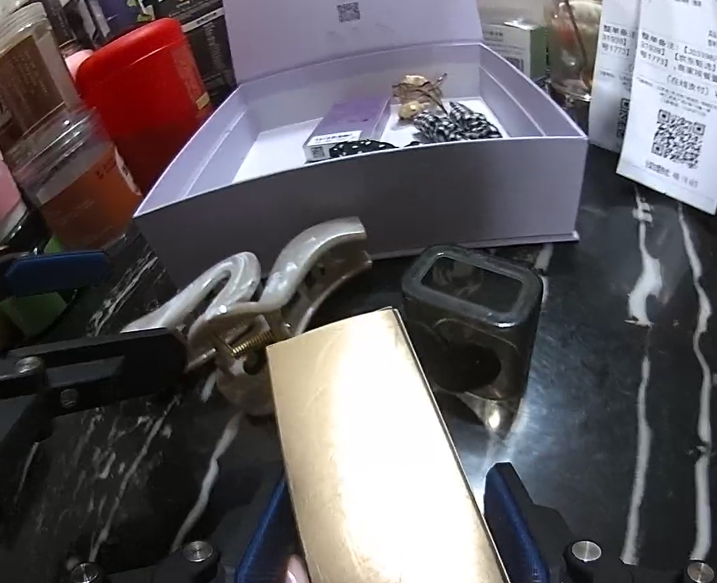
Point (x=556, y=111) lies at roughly eighteen centimetres from the camera.
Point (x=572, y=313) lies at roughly sixteen centimetres from the camera.
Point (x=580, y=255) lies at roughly eighteen centimetres from the camera.
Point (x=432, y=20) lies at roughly thirty centimetres from the camera.
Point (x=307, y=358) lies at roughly twelve centimetres from the camera.
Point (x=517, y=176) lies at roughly seventeen centimetres from the camera.
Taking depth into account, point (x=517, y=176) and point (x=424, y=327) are nine centimetres apart.
